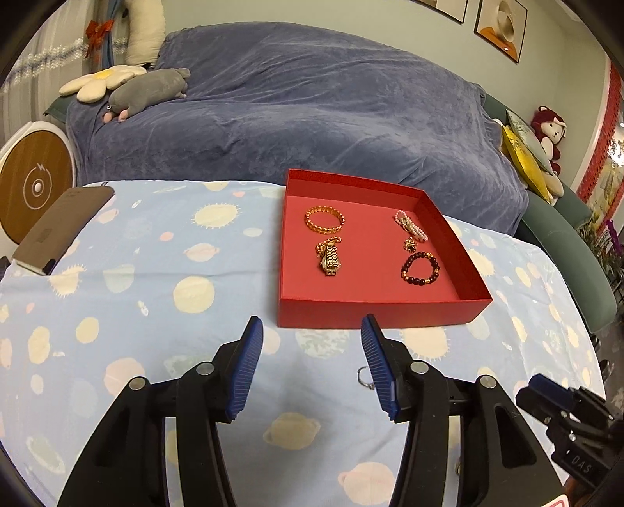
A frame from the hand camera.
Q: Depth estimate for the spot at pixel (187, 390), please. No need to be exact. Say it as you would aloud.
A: six centimetres
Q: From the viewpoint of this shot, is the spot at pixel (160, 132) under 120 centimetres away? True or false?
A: true
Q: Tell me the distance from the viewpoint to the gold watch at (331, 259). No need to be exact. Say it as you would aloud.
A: twenty-seven centimetres
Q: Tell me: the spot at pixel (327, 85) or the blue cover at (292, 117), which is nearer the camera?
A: the blue cover at (292, 117)
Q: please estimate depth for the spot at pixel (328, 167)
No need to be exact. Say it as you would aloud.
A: seventy-six centimetres
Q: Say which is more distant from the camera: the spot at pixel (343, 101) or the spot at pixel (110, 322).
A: the spot at pixel (343, 101)
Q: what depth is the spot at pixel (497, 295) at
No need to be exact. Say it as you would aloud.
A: thirty centimetres
